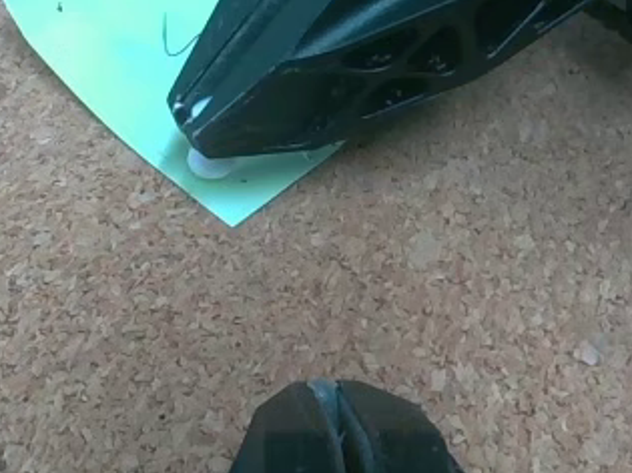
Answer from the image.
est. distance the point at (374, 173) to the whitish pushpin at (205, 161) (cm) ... 2.8
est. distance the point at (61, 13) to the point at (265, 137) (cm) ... 5.7
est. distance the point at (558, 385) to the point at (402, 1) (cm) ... 5.7
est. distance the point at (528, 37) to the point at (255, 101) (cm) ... 4.3
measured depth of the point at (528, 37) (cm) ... 12.6
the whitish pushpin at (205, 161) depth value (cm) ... 13.0
